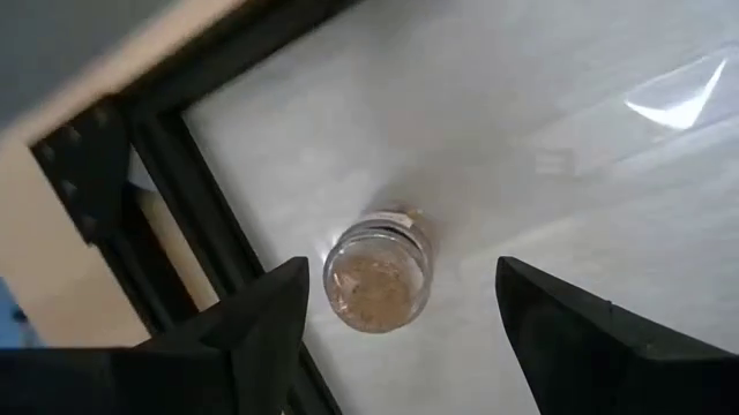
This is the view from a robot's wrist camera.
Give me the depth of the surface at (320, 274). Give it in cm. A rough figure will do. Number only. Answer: 20
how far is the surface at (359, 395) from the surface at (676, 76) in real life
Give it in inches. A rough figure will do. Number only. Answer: 9
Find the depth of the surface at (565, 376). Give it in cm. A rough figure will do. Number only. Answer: 7
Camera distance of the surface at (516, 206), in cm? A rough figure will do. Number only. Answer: 17
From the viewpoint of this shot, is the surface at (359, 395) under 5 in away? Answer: No
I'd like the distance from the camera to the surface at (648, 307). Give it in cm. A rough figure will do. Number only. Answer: 17
